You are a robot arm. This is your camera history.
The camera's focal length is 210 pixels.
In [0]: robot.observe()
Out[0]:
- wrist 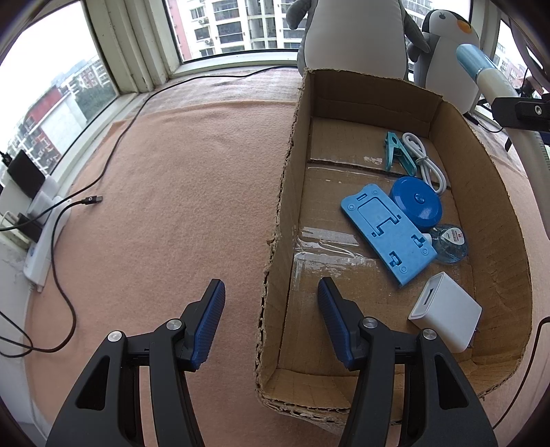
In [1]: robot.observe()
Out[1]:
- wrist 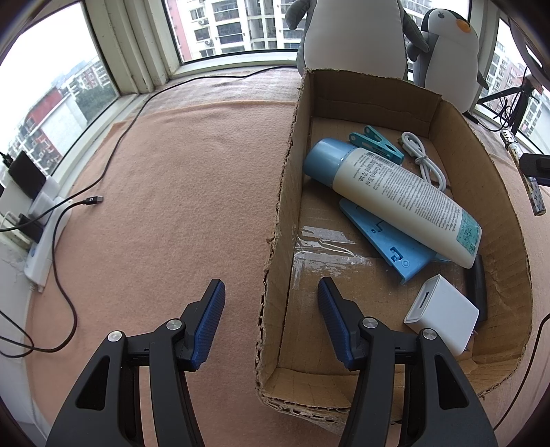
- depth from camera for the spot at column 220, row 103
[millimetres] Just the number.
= 266
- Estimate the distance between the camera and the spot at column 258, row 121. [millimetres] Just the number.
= 232
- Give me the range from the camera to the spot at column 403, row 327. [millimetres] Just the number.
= 120
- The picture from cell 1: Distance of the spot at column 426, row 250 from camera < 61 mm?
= No.
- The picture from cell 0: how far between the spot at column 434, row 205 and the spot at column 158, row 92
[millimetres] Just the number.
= 508
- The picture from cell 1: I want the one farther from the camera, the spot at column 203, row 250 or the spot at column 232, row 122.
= spot at column 232, row 122
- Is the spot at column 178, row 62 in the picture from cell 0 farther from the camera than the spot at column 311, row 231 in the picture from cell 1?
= Yes.
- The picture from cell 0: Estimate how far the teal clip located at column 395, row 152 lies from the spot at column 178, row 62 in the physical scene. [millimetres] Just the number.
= 556
